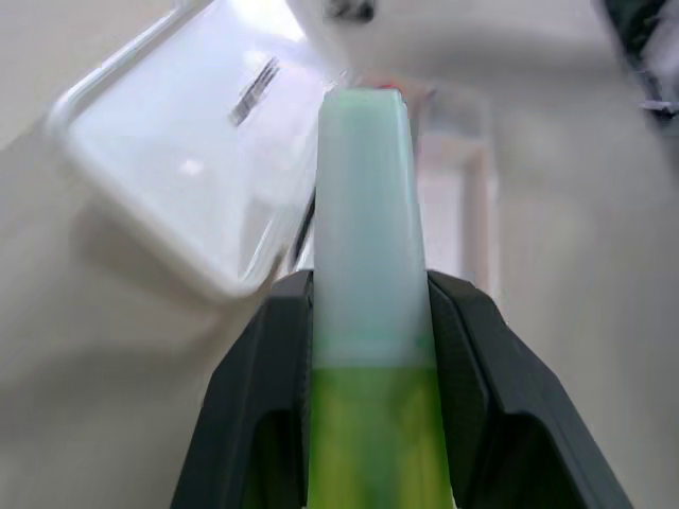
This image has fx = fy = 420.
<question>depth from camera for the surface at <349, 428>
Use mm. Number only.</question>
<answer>74</answer>
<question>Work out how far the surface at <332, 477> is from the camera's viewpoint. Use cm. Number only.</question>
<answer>7.2</answer>
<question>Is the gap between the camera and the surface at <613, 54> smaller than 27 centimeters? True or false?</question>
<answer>false</answer>
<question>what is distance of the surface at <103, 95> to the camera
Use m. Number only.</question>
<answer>0.137</answer>
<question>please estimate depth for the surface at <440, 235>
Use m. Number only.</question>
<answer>0.210</answer>
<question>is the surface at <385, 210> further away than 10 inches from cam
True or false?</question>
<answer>false</answer>
